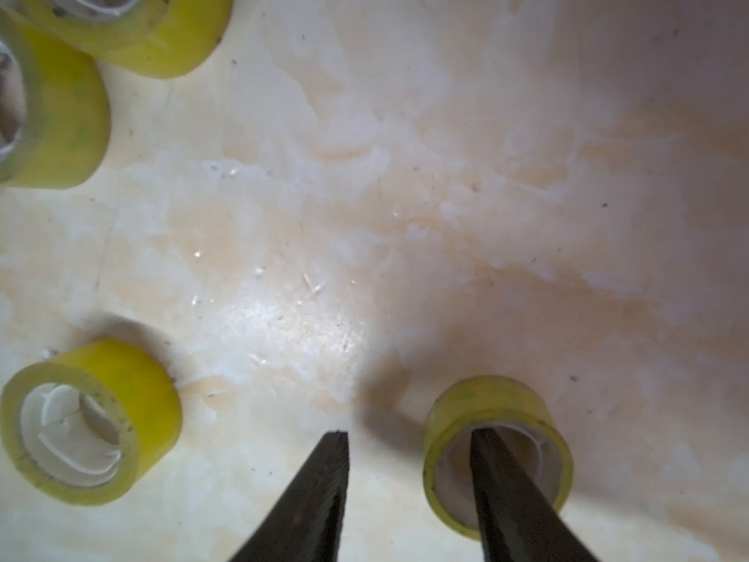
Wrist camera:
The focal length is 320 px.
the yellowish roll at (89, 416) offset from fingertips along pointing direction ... 1.9 centimetres.
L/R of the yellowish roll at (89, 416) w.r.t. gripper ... Left.
